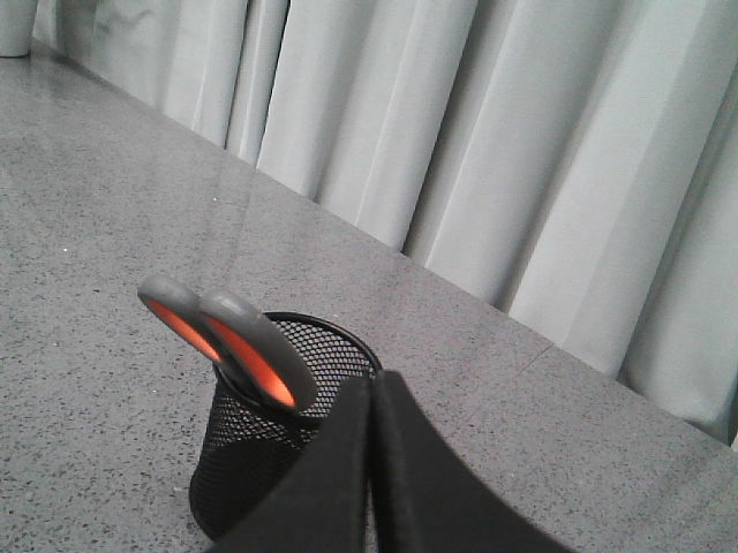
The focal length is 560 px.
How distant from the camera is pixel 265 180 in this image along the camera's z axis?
2.661ft

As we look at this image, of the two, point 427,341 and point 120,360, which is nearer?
point 120,360

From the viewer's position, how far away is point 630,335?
1.985ft

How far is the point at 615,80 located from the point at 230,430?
19.50 inches

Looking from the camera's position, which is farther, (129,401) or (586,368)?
(586,368)

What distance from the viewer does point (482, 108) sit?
2.077ft

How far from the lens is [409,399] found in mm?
99

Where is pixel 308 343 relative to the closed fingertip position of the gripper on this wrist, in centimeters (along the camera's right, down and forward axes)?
(-3.8, 1.4, 20.9)

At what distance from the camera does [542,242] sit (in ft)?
2.08

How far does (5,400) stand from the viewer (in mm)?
332

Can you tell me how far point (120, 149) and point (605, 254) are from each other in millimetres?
606

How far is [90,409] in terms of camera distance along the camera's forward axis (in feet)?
1.14

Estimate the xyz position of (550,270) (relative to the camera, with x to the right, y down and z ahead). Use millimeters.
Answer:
(197, 6, 628)

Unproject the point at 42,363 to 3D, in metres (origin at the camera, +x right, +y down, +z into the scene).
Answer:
(-0.214, 0.064, 0.368)

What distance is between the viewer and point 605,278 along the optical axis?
0.58m

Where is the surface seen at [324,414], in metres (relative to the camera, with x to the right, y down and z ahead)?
(-0.027, 0.084, 0.315)

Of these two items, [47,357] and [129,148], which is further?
[129,148]

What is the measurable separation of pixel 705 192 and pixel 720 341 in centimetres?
14.8

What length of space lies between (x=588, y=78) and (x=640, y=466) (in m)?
0.38

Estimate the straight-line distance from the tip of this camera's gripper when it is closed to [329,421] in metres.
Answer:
0.03

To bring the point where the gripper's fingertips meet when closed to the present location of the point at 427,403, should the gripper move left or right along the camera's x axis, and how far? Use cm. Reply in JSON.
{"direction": "right", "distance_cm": 4.3}

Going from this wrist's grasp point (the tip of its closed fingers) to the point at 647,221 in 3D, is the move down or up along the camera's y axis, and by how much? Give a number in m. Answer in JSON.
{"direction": "up", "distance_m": 0.074}

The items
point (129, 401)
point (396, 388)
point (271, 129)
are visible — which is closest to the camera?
point (396, 388)

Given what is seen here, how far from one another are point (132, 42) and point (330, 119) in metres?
0.44

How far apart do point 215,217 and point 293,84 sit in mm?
235

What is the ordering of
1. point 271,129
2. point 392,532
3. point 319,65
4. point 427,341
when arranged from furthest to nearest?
point 271,129
point 319,65
point 427,341
point 392,532

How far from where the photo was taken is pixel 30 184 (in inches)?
22.77
